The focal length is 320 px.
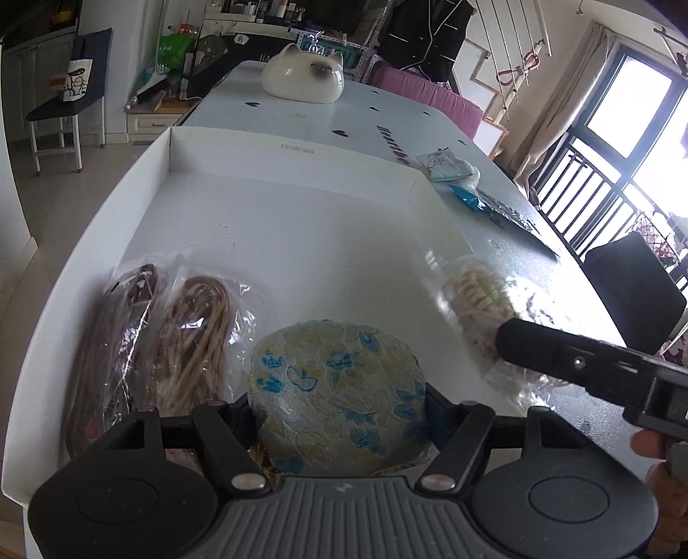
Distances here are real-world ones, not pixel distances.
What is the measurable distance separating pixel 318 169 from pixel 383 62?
5.658ft

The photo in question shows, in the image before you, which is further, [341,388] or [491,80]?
[491,80]

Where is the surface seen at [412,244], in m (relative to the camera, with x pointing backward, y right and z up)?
(-0.305, 0.068, 0.066)

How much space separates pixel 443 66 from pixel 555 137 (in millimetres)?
1387

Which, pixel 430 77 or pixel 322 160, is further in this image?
pixel 430 77

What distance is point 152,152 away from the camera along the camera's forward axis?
20.9cm

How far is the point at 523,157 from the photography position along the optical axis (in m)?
2.35

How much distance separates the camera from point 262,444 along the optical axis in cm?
10.1

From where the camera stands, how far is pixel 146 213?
0.22 m

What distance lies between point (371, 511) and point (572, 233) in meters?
2.98

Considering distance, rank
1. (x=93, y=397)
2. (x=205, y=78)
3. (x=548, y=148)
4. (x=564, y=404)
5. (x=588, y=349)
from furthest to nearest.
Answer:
1. (x=548, y=148)
2. (x=205, y=78)
3. (x=564, y=404)
4. (x=93, y=397)
5. (x=588, y=349)

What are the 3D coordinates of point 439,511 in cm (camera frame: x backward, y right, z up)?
(-4.8, 1.8, -3.6)

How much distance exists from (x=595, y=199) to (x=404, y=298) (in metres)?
2.76

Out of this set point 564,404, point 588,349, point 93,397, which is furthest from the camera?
point 564,404

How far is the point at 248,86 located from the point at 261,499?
2.391ft

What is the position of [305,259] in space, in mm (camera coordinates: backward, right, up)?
(-244, -29, 40)

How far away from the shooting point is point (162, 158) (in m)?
0.24

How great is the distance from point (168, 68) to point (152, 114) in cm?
36.8

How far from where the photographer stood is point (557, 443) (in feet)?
0.22

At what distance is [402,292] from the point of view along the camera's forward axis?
0.842 feet

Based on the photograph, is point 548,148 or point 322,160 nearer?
point 322,160

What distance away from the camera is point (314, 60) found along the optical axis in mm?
480

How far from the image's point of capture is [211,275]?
0.640 feet
